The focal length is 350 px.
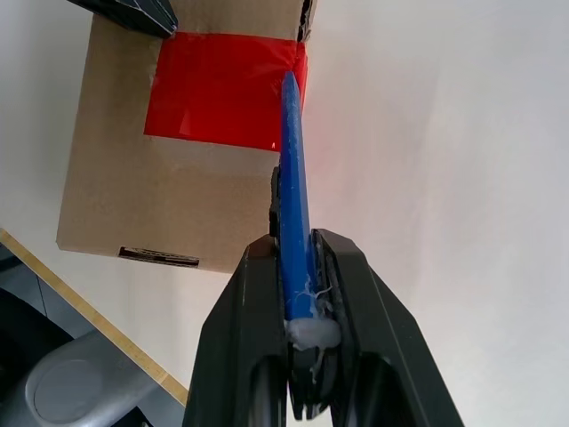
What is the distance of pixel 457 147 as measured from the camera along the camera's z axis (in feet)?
0.642

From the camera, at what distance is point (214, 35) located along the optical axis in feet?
0.466

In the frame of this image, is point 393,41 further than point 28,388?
No

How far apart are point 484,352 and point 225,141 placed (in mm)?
179

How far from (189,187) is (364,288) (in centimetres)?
9.1

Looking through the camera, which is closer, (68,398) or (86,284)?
(86,284)

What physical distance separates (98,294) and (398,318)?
19.3cm

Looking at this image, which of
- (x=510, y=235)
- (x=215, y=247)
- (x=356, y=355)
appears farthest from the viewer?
(x=510, y=235)

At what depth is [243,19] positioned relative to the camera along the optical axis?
14.2cm

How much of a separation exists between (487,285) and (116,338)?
0.692 feet

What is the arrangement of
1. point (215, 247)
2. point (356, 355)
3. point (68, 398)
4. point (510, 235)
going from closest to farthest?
point (356, 355), point (215, 247), point (510, 235), point (68, 398)

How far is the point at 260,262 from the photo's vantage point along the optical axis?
0.073 metres

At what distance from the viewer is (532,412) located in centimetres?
19.0

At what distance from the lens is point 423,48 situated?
19.8cm

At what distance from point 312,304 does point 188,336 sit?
158 millimetres

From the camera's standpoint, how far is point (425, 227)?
196mm

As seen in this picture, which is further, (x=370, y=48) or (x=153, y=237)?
(x=370, y=48)

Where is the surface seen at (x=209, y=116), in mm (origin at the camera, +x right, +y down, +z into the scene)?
(-28, -39, 141)

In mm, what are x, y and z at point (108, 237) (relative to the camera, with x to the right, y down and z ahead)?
(-67, 9, 139)

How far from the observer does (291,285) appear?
2.75 inches

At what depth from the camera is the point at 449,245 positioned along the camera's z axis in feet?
0.639

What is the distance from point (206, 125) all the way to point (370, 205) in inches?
4.06

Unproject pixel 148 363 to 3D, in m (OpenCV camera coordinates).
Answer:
(-0.075, 0.086, 0.202)
